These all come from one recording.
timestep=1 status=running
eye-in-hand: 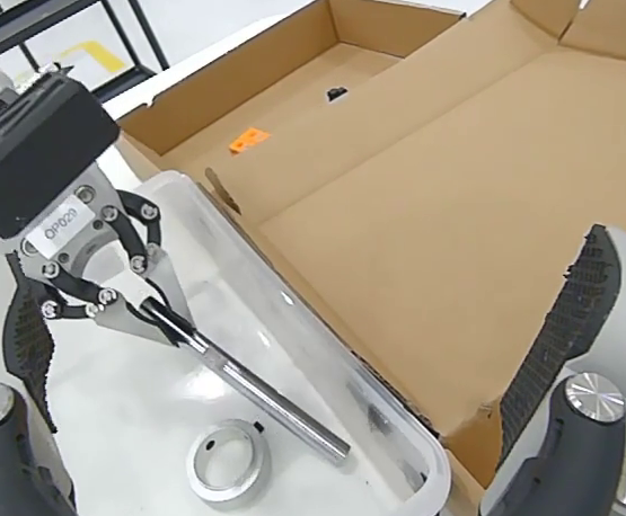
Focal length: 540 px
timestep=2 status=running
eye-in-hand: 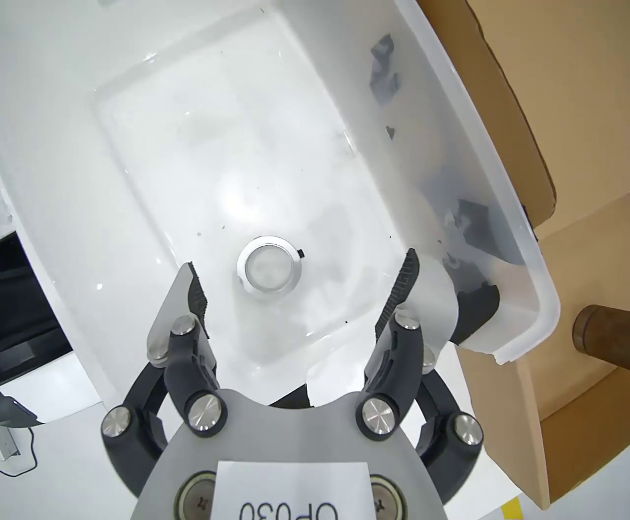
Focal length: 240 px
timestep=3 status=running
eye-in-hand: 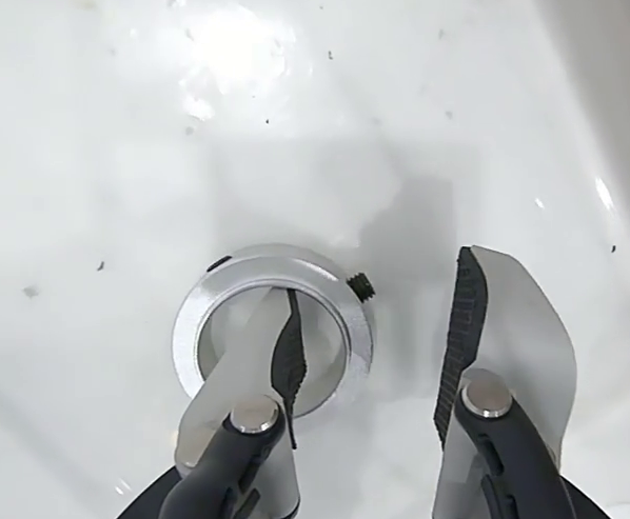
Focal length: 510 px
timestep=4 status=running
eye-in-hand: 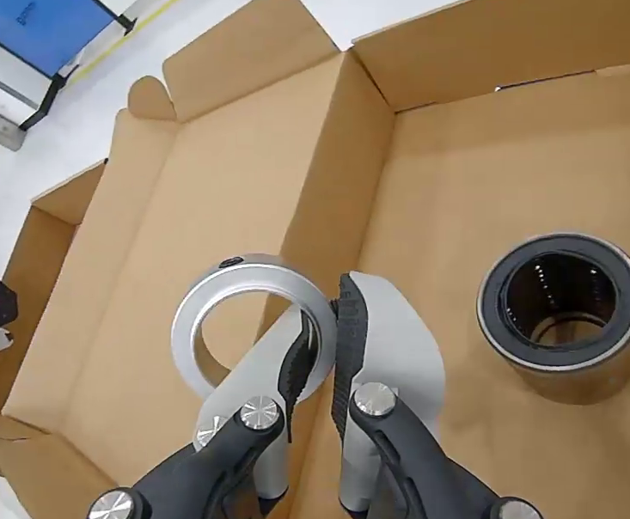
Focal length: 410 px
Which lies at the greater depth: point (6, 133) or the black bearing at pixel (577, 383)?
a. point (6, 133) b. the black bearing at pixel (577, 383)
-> a.
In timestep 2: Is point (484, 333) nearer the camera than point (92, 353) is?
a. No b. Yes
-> b.
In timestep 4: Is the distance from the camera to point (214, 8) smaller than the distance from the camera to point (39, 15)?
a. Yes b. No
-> a.
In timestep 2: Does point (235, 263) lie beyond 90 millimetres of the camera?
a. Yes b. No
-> a.
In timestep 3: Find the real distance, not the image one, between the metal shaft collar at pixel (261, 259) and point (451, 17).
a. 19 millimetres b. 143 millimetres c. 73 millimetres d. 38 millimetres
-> c.
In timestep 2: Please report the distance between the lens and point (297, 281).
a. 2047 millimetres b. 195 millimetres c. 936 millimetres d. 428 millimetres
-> b.
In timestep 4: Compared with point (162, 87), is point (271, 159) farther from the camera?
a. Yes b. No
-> b.
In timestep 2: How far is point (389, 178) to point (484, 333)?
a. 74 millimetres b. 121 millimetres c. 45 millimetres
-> b.
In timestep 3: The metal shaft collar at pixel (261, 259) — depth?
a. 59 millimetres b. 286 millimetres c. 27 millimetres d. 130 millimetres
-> d.
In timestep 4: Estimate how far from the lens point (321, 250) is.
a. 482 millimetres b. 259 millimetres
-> b.
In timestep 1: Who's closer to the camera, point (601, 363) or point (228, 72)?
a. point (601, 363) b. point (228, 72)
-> a.
